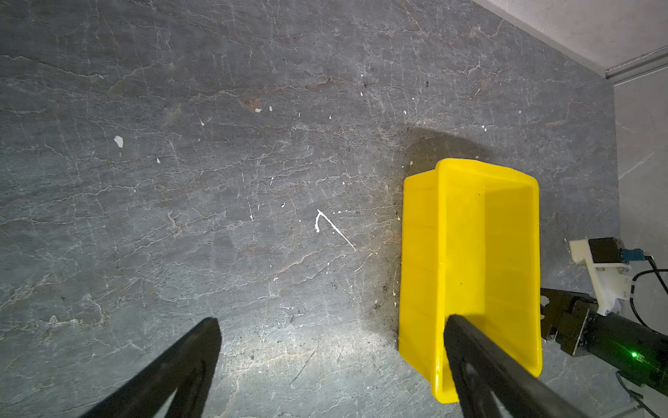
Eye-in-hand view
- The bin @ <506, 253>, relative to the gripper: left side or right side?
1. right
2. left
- 1. right
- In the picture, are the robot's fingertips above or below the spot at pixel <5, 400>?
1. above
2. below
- 1. above
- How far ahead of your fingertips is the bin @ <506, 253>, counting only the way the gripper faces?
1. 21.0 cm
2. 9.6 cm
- 1. 21.0 cm
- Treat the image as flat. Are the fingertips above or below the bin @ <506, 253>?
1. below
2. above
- 1. below
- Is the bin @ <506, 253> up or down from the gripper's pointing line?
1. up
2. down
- 2. down
